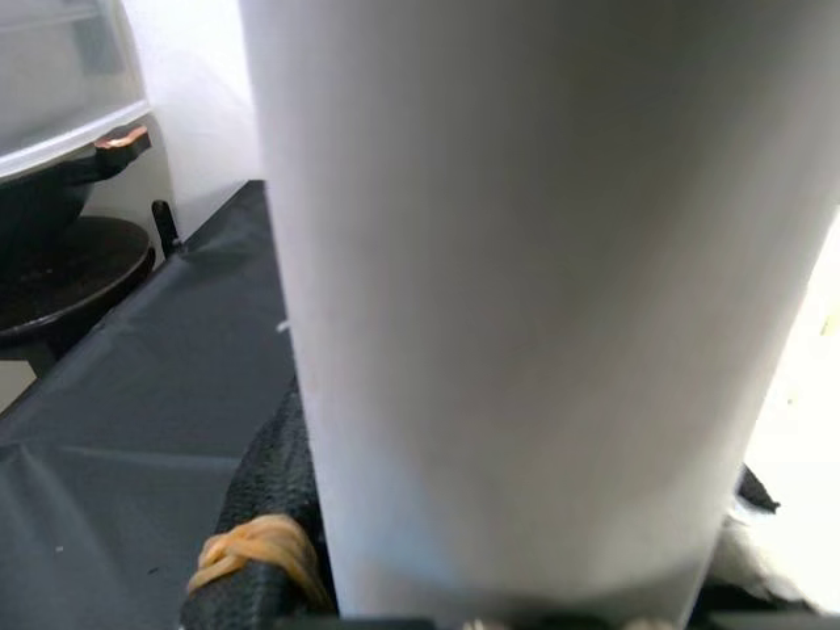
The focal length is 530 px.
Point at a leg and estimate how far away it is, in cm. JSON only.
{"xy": [526, 302], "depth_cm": 4.6}
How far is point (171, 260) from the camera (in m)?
0.48
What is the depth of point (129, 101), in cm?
59.7
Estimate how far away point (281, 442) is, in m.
0.07
